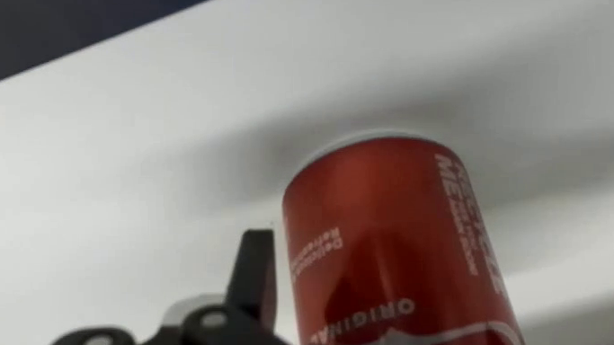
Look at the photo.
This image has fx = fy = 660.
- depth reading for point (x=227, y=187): 0.19 m.
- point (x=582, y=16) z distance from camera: 0.16 m.
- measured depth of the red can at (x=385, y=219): 0.16 m.
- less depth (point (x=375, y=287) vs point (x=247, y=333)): Point (x=247, y=333).
